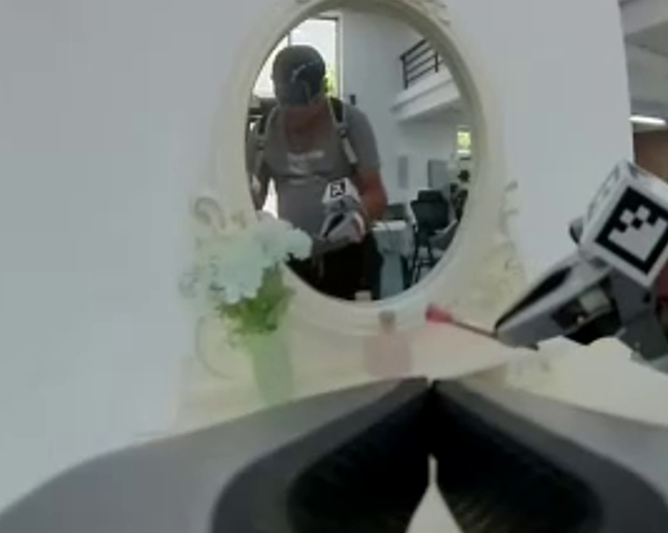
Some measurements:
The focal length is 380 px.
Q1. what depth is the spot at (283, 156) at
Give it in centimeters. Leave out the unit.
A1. 63.2

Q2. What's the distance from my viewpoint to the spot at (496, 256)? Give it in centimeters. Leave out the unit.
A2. 77.2

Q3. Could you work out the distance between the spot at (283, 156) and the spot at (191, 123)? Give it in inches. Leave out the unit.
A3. 6.4

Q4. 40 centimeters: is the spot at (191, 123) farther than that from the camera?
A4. yes

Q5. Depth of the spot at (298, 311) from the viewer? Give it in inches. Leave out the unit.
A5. 25.8

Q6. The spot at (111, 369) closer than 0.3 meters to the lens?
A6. no

